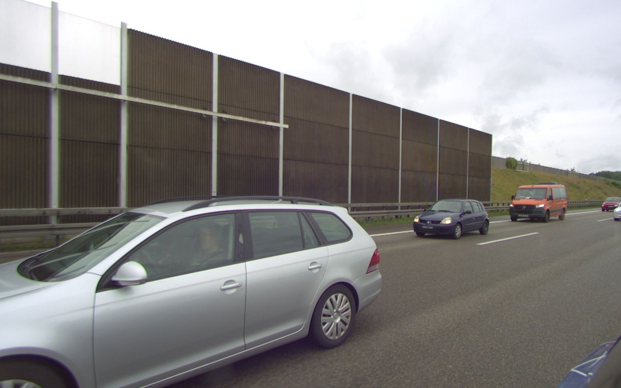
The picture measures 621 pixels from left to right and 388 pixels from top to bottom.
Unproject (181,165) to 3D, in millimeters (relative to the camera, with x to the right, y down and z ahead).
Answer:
(-5025, -1079, 13596)

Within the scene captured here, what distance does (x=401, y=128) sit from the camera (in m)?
23.4

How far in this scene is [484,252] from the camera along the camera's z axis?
9.53 meters

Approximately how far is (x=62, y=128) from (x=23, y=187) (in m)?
2.08

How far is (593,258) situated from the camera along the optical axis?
868cm

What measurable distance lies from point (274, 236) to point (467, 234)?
35.7 ft

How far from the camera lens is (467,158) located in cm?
2987

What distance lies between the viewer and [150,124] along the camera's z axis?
12795mm

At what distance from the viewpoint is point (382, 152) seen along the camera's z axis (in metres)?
22.1

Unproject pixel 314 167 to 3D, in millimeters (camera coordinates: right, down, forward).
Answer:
(212, -1294, 18301)

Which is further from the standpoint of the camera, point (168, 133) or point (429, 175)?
point (429, 175)

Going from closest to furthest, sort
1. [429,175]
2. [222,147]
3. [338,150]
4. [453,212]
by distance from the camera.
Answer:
[453,212] < [222,147] < [338,150] < [429,175]

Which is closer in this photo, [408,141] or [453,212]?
[453,212]

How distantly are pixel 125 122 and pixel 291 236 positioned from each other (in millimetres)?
10342

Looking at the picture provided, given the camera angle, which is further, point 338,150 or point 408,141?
point 408,141

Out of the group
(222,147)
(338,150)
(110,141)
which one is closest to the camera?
(110,141)

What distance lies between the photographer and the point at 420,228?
13.4 meters

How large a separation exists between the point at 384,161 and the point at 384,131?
1.80 m

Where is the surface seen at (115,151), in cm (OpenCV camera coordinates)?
(-676, -141, 1200)

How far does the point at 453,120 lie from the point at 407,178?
7.68 m

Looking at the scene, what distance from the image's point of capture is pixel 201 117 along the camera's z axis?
557 inches

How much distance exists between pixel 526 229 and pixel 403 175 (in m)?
9.01

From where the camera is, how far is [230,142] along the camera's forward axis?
1504 cm
